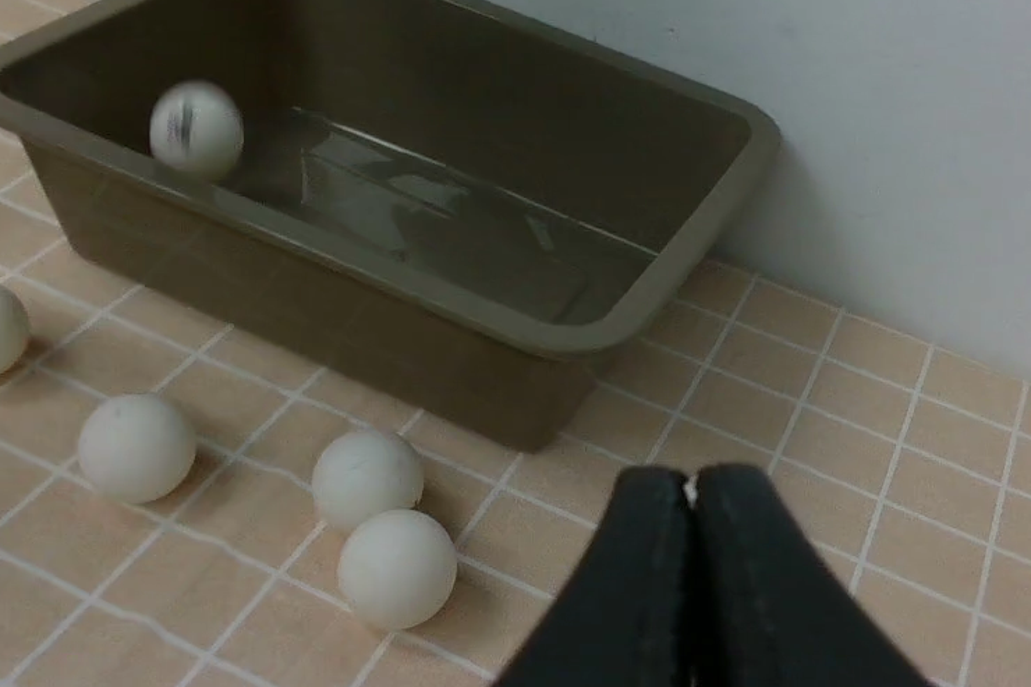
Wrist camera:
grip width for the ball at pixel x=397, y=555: 0.04 m
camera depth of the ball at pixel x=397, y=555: 0.43 m
